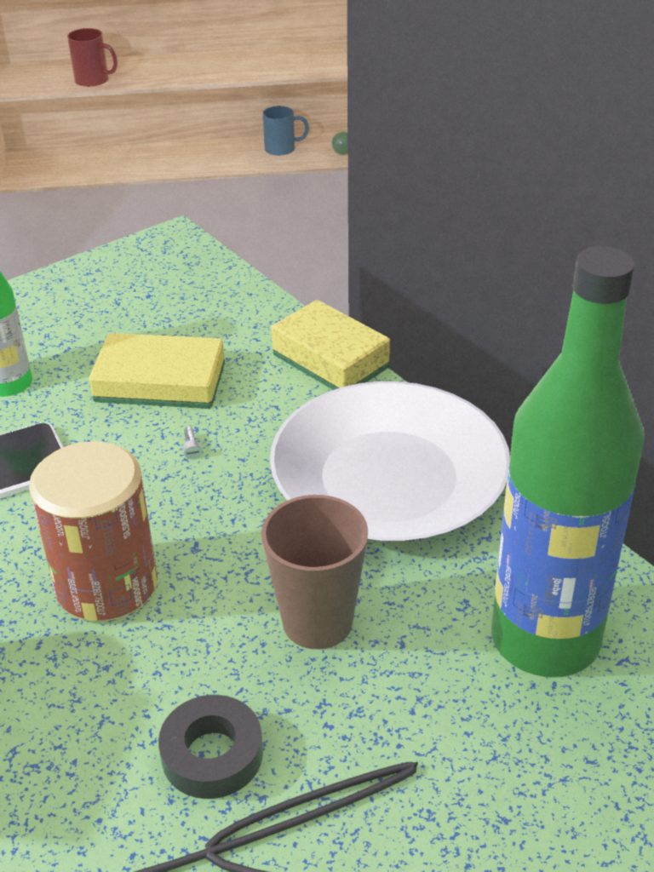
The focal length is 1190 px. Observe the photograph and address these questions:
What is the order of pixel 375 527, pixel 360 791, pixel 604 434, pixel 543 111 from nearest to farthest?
pixel 604 434
pixel 360 791
pixel 375 527
pixel 543 111

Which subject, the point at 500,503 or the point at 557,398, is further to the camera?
the point at 500,503

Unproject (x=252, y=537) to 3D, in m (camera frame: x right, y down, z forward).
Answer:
(-0.056, 0.077, 0.897)

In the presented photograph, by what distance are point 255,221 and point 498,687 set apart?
206.4cm

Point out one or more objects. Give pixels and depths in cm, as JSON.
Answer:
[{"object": "bottle", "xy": [570, 484], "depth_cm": 68.1}, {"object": "sponge", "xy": [157, 370], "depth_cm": 101.3}]

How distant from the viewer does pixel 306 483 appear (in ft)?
3.042

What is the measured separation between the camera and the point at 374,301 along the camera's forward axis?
4.814 ft

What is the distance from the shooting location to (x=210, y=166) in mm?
2912

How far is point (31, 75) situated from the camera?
2783 millimetres

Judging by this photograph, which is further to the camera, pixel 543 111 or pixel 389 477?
pixel 543 111

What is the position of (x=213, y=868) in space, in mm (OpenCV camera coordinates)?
(-66, 252, 692)

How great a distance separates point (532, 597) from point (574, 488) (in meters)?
0.100

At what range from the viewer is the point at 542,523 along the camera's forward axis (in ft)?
2.324

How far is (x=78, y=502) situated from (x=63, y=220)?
82.37 inches

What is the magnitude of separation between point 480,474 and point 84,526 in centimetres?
32.0

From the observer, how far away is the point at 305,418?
97.1 cm

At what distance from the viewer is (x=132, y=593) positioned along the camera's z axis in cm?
82.6

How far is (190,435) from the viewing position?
97.2 cm
